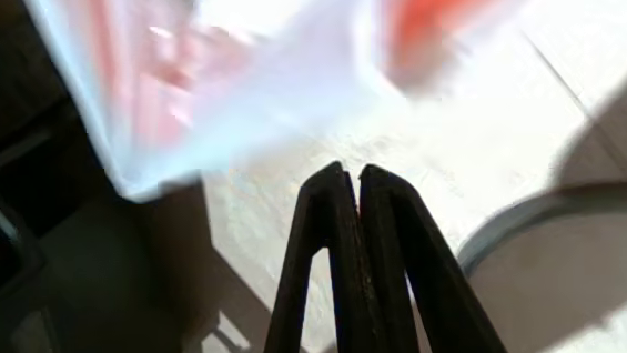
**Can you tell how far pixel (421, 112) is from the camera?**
45.2 centimetres

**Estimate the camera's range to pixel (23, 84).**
47.7 centimetres

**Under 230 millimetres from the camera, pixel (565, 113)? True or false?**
False

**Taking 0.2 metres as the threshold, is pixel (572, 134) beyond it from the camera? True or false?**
True

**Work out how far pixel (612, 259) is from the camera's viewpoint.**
43.8 centimetres

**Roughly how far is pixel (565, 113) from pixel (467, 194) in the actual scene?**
8.4 centimetres

